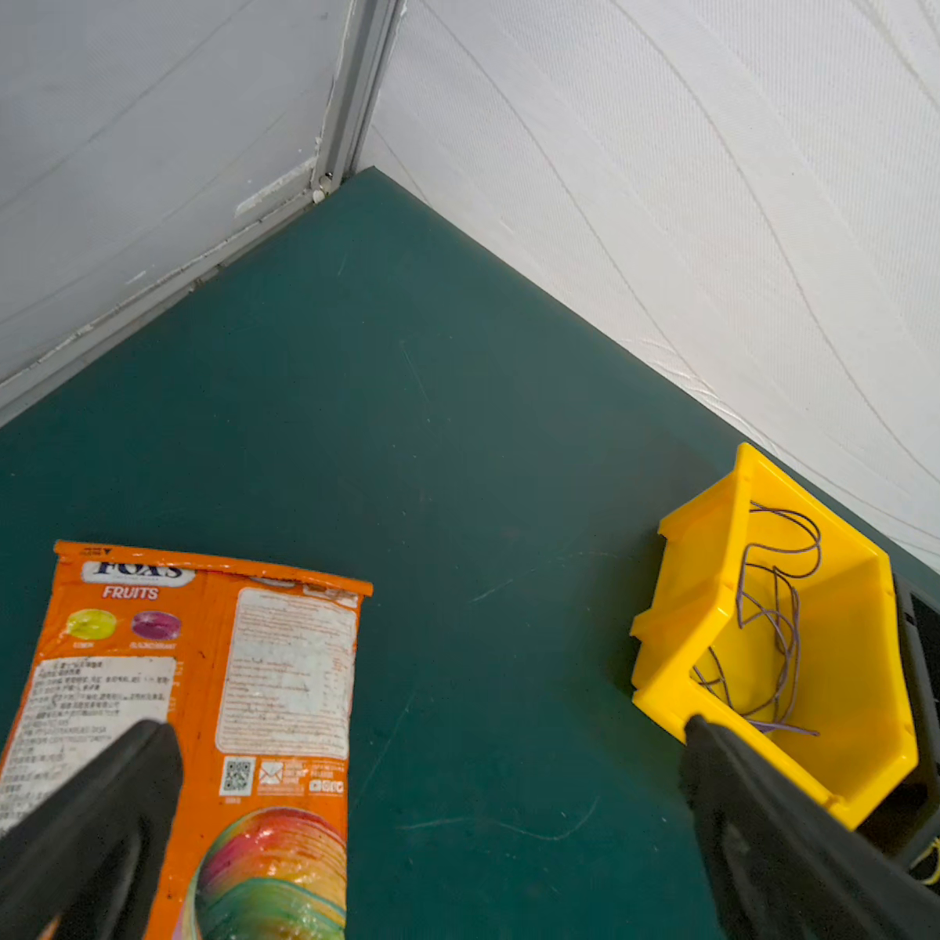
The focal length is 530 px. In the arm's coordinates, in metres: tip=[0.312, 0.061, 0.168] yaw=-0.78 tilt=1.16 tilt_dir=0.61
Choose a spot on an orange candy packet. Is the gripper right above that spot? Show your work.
Orange candy packet: at (207, 691)
Spot straight below the gripper: (288, 824)
Offset right in the picture ≈ -0.039 m
Offset up in the picture ≈ 0.041 m
Picture right, in the arm's axes = (cos(yaw), sin(yaw)) = (cos(-0.78), sin(-0.78)) = (0.711, -0.703)
Picture up, in the arm's axes = (-sin(yaw), cos(yaw)) = (0.703, 0.711)
Move = offset right · picture right + offset up · picture up = -0.039 · (0.711, -0.703) + 0.041 · (0.703, 0.711) = (0.001, 0.057) m
New position = tip + move = (0.312, 0.061) + (0.001, 0.057) = (0.313, 0.118) m
Length of the move = √(0.001² + 0.057²) = 0.057 m
Lined up (within 0.02 m)? 0.057 ≥ 0.02, so no
